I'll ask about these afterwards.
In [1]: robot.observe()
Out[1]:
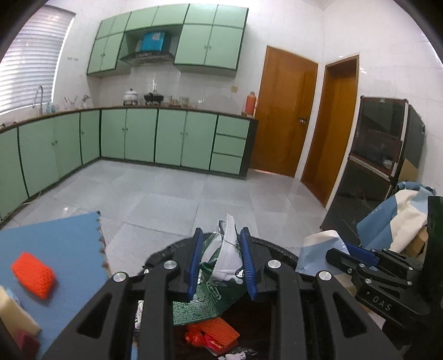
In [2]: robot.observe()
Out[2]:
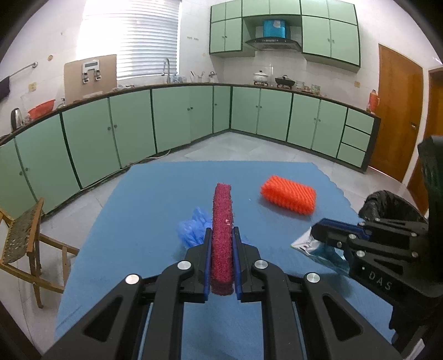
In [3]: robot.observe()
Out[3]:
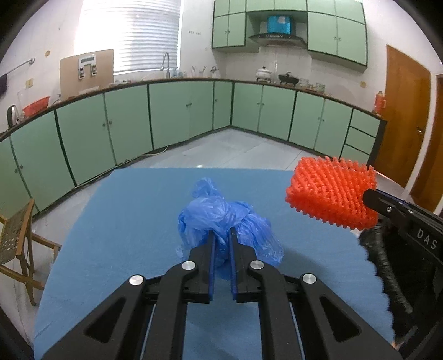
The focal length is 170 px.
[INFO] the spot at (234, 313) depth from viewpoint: 16 cm
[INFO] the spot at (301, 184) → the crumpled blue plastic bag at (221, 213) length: 10 cm
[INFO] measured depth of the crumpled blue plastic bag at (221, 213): 12 cm
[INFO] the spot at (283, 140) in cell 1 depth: 236 cm
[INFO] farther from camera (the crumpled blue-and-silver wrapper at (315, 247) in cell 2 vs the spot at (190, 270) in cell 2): the crumpled blue-and-silver wrapper at (315, 247) in cell 2
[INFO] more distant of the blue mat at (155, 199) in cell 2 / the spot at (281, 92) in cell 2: the spot at (281, 92) in cell 2
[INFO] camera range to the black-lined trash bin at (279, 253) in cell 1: 33 cm
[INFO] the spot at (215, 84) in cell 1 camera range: 204 cm
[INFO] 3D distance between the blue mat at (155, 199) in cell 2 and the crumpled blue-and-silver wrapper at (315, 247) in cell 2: 29 cm
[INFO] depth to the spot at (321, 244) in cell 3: 24 cm
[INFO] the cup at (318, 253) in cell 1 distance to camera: 16 cm
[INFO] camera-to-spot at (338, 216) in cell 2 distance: 29 cm
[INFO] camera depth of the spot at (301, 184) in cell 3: 16 cm
